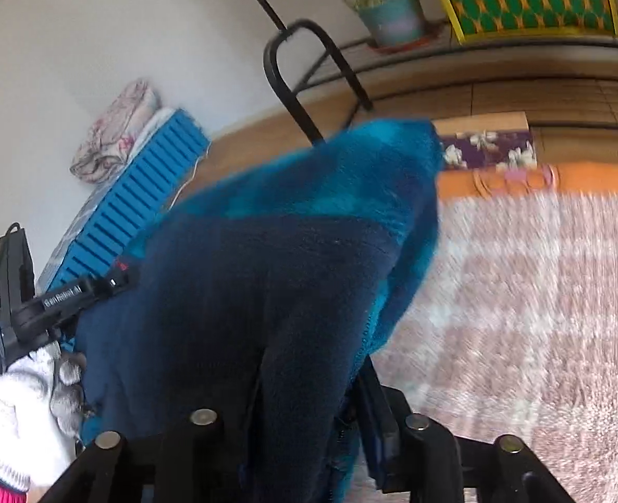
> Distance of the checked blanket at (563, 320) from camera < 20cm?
Yes.
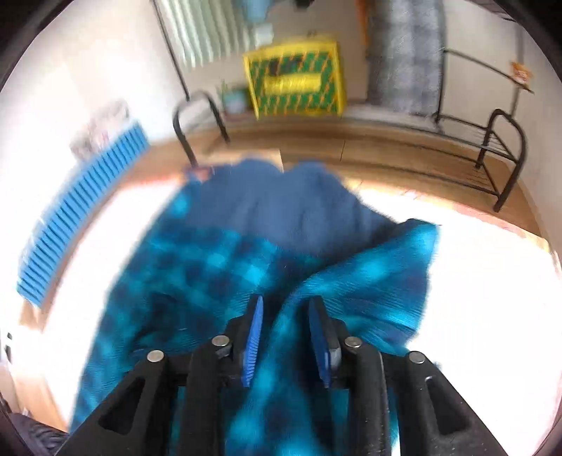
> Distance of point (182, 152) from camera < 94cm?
No.
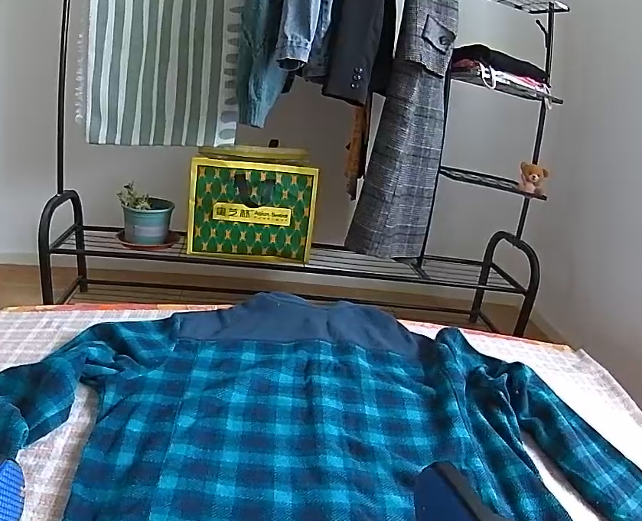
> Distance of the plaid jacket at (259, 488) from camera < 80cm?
Yes.
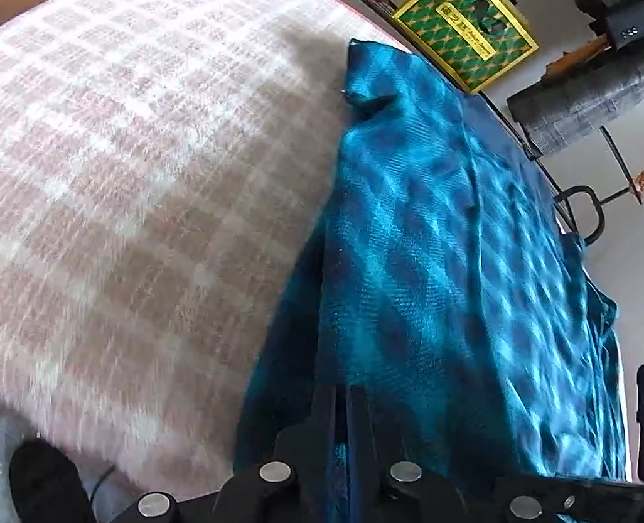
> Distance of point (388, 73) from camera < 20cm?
No.
